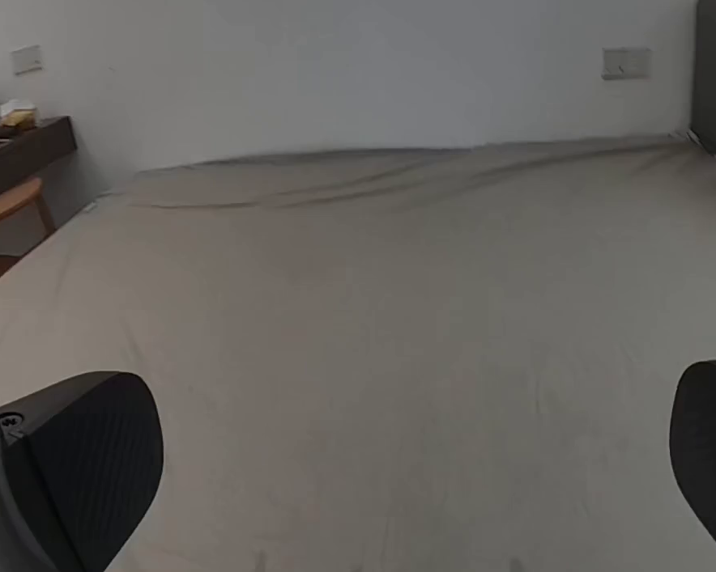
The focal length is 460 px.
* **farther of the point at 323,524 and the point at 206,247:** The point at 206,247
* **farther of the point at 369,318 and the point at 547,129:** The point at 547,129
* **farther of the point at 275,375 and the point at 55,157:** The point at 55,157
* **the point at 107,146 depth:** 154.4 centimetres
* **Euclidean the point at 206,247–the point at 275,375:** 46.5 centimetres
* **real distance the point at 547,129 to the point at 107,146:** 158.5 centimetres
